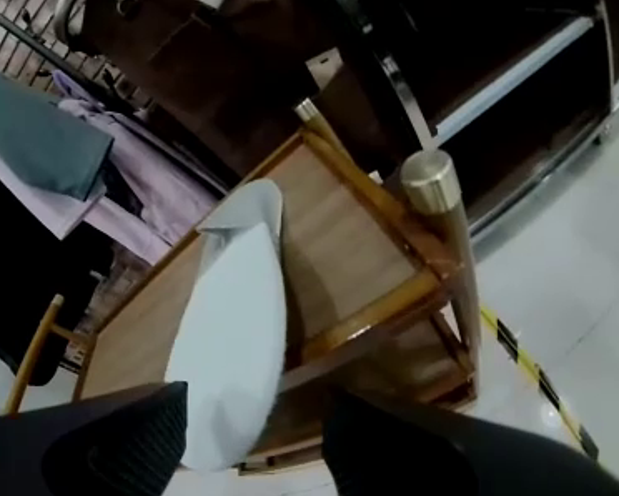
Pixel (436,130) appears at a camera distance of 468mm.
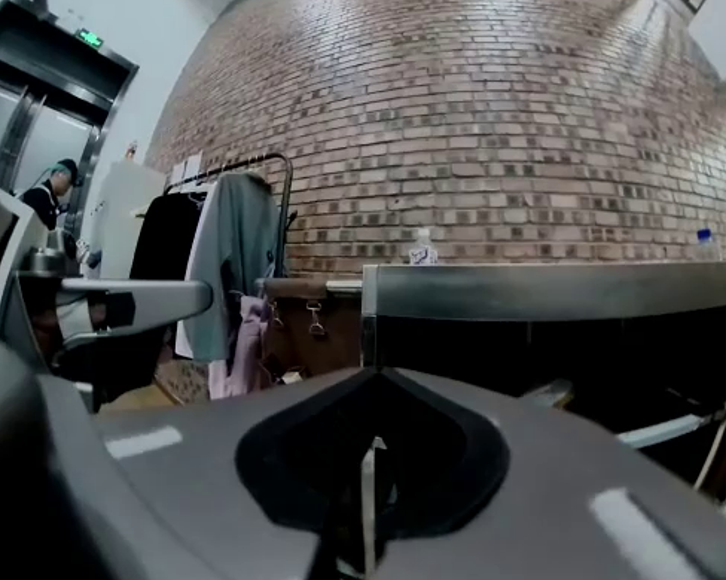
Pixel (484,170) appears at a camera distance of 667mm.
